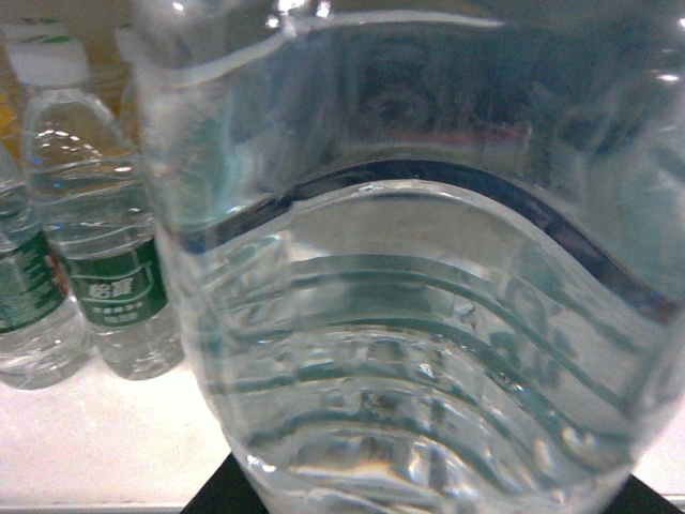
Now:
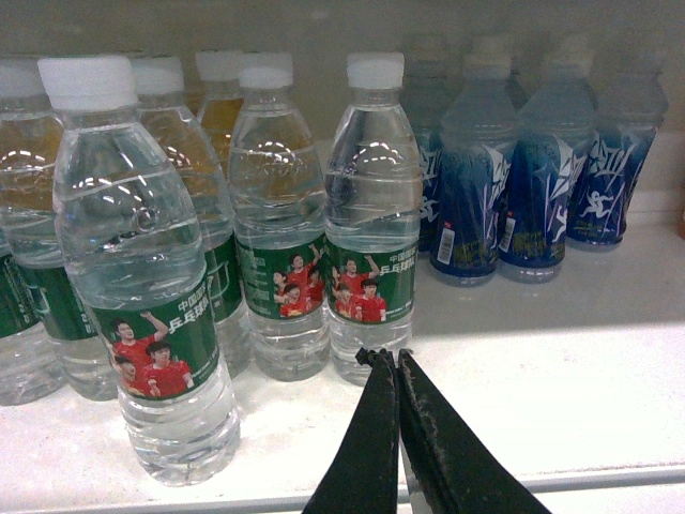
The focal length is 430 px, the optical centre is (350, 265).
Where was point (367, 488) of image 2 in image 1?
on the gripper
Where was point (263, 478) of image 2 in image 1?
[172, 484]
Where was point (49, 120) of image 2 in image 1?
out of view
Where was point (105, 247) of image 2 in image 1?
out of view
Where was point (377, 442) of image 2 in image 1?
on the gripper
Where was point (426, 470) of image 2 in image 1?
on the gripper
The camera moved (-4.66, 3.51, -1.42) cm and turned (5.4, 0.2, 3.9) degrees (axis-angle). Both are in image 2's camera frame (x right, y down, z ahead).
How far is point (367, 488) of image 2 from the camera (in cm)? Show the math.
Match in image 1: it moves with the camera, so can't triangulate
Depth by eye ≈ 6.0 cm
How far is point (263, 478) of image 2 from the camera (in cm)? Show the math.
Match in image 1: (172, 484)
Lens distortion: small
Without the rotation = (172, 484) rotated by (-5.4, -0.2, -3.9) degrees = (178, 551)
Shift in x = 178 - 263 = -85 px
Pixels from centre = 178 - 350 = -172 px
Depth = (focal length * move right - pixels from centre * move ahead) / shift = (430 * (-4.66) - (-172) * (-1.42)) / (-85) = (-2003.8 - 244.24) / (-85) = -2248.04 / (-85) = 26.4 cm
